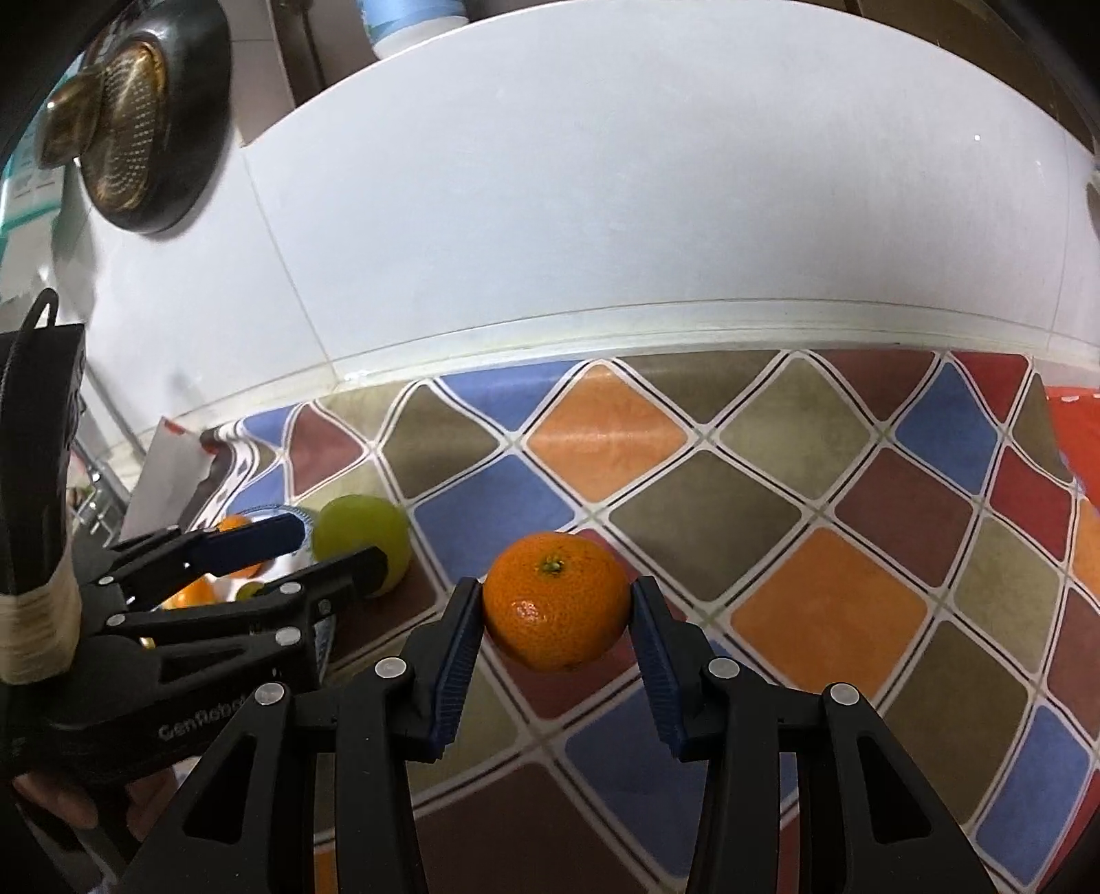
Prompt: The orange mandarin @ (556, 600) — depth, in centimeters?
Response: about 10.1 centimeters

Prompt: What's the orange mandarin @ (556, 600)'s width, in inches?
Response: about 1.5 inches

